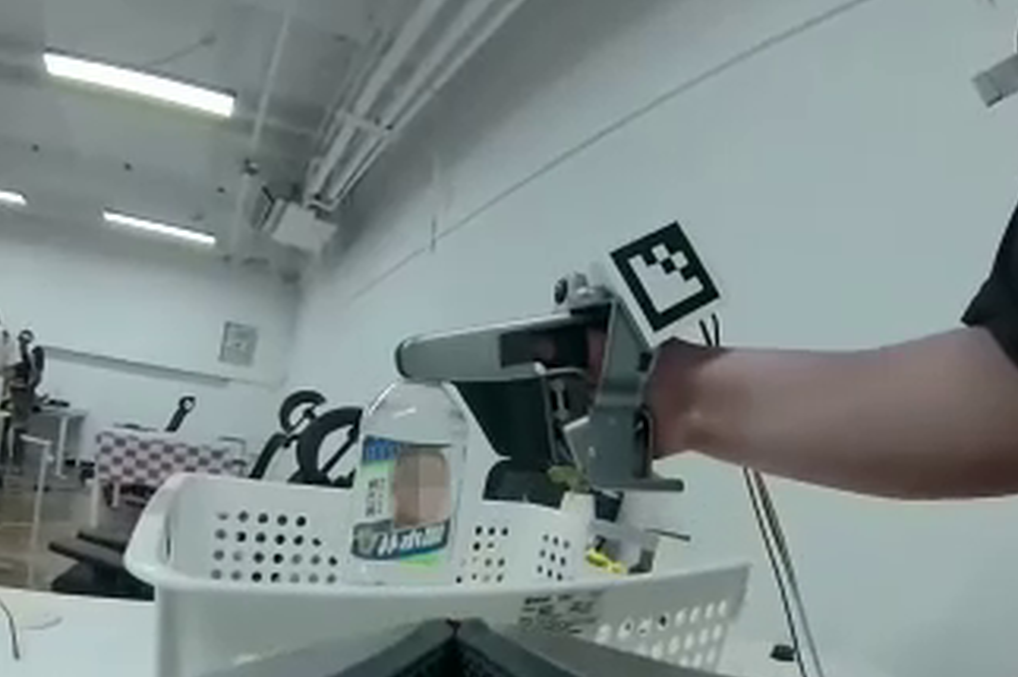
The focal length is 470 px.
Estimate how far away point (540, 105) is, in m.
1.912
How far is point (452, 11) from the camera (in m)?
2.006
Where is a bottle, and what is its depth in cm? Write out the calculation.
Pixel: (404, 486)
Opposite edges: (354, 479), (458, 488)
Apparent size = √((458 - 354)² + (488 - 479)²) = 104 px
Actual size ≈ 5.8 cm
Depth = focal length × actual size / apparent size = 470 × 5.8 / 104 = 26.2 cm
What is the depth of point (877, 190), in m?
0.767
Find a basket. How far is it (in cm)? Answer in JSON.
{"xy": [244, 562], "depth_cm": 35.7}
